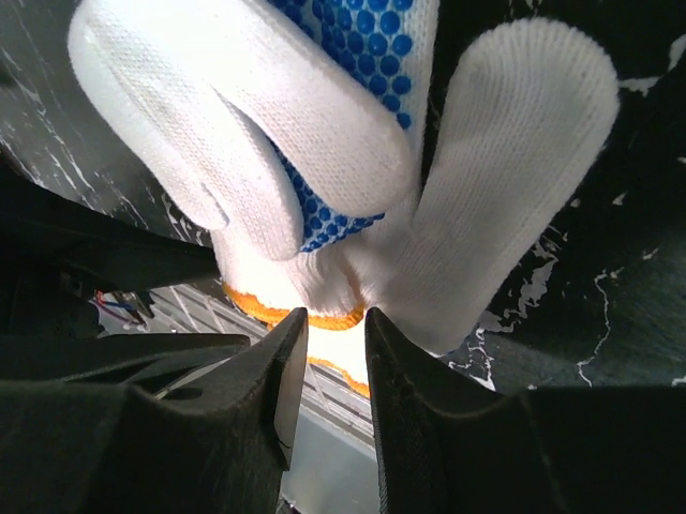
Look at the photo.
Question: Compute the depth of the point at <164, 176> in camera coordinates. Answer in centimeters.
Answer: 13.4 centimeters.

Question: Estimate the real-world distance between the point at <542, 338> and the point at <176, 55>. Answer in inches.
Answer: 4.8 inches.

